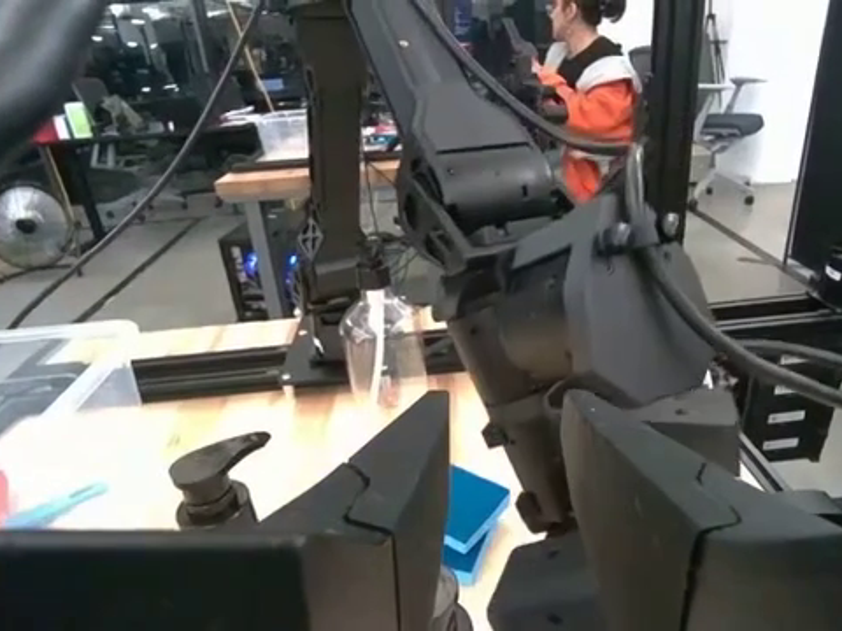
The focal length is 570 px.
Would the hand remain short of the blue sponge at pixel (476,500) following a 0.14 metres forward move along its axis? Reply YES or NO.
YES
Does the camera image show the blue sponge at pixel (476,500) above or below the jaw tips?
below
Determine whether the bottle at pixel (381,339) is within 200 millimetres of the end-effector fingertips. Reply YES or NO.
NO
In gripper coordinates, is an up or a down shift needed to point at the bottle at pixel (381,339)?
down
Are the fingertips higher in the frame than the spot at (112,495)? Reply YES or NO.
YES
